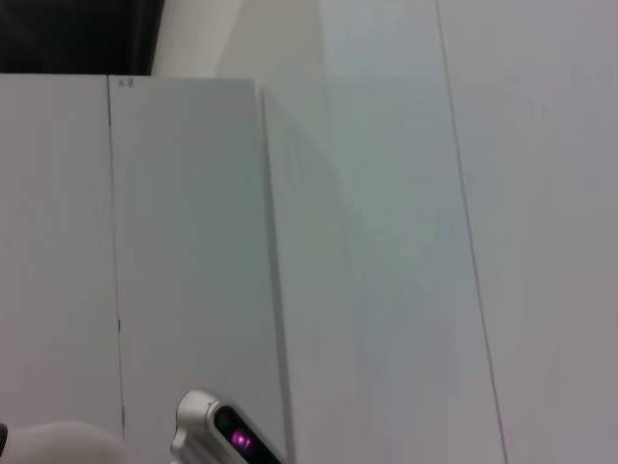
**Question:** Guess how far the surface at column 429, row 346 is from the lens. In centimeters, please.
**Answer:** Somewhere near 79.3 cm.

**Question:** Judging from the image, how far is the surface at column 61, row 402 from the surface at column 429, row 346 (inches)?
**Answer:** Estimated: 34.9 in.

